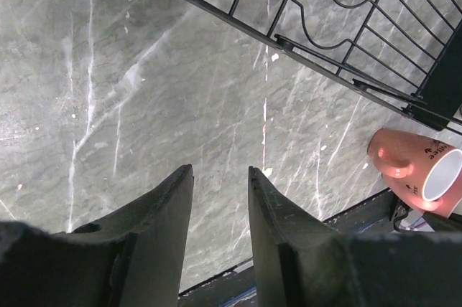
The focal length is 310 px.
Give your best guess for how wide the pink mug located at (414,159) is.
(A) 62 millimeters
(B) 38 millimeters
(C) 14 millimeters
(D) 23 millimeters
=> (A)
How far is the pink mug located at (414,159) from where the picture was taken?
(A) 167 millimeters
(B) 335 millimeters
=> (B)
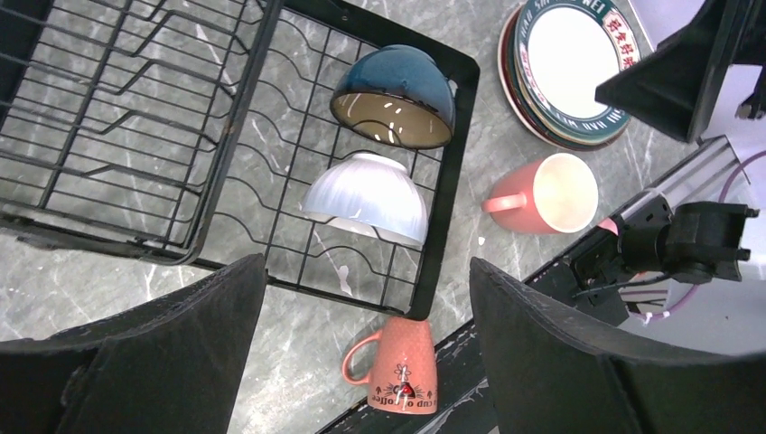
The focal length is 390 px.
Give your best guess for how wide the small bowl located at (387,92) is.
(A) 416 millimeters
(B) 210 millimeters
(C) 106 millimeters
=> (C)
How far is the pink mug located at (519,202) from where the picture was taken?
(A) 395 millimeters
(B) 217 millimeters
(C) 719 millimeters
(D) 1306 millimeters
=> (A)
